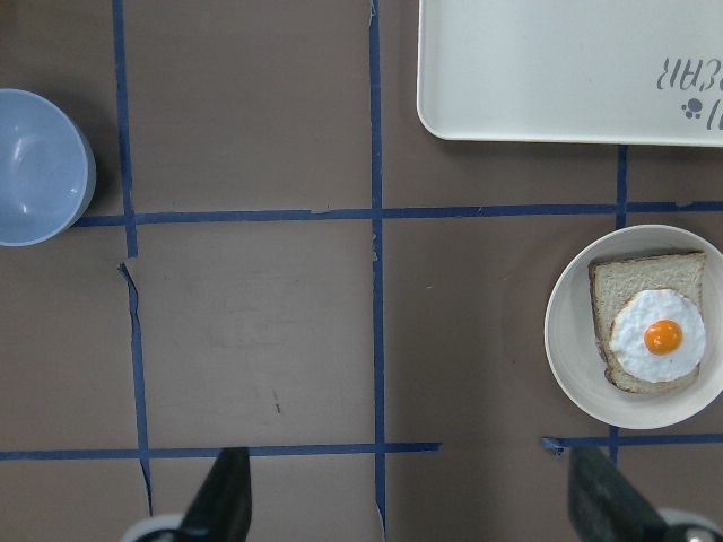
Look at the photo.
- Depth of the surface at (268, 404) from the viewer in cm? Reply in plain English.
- I'd estimate 53.1 cm.
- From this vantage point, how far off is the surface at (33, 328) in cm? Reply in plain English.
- Close to 52.0 cm.
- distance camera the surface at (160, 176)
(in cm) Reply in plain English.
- Somewhere near 50.7 cm.
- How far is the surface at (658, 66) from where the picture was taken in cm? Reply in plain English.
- Close to 50.1 cm.
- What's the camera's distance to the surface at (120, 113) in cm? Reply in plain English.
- Somewhere near 50.0 cm.
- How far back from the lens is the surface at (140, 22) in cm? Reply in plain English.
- Its depth is about 49.2 cm.
